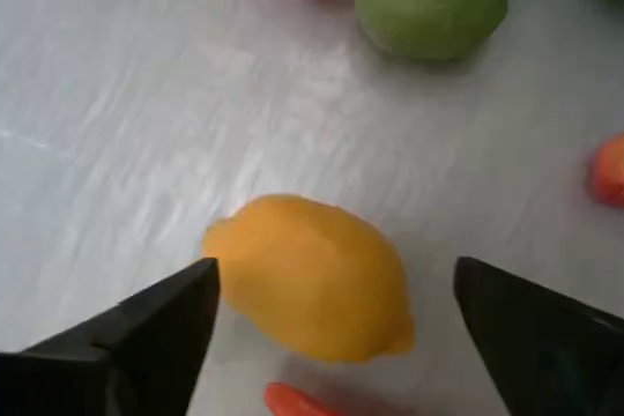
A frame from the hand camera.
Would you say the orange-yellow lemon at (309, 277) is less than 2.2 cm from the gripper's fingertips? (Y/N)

Y

